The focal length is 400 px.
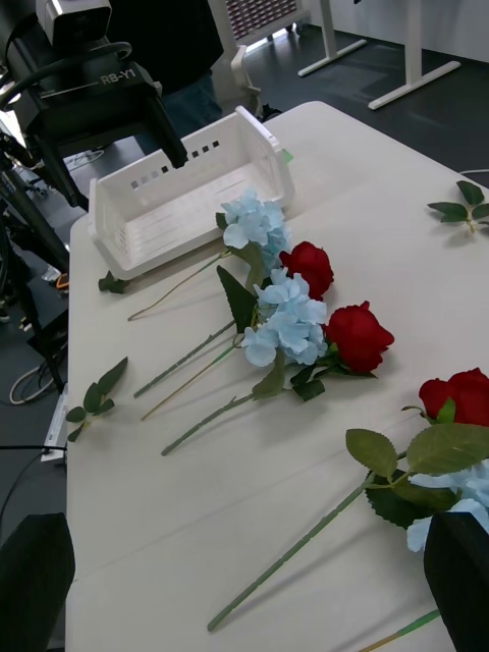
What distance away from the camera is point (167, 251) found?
72.4 cm

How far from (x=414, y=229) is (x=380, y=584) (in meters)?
0.474

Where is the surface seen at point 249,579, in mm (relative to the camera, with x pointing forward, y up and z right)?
(376, -239, 9)

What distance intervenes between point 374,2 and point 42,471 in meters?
3.613

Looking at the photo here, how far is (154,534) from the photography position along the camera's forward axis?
1.427 feet

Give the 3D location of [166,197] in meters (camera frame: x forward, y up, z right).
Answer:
(0.910, 0.297, -0.166)

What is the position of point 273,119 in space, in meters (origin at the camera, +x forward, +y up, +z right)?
(1.040, 0.543, 0.089)

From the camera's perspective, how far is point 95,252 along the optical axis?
0.906 m

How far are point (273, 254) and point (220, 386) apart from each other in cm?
21.1

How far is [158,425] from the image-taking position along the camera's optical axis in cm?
52.9

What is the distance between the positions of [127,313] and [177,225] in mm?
233

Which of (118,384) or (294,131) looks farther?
(294,131)

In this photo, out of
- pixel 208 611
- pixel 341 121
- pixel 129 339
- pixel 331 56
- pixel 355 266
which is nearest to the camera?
pixel 208 611

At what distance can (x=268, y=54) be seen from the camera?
3822 millimetres

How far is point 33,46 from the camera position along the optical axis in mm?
311

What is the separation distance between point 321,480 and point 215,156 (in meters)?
0.729

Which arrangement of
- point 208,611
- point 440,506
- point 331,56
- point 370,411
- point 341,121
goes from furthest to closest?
point 331,56, point 341,121, point 370,411, point 208,611, point 440,506

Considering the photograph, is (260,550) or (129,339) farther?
(129,339)

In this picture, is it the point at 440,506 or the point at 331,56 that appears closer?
the point at 440,506

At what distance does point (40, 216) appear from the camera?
3.522ft

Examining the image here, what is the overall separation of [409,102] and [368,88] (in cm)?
42.3

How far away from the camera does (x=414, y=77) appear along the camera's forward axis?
92.71 inches

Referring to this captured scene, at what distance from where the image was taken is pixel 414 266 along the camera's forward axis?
55.5cm
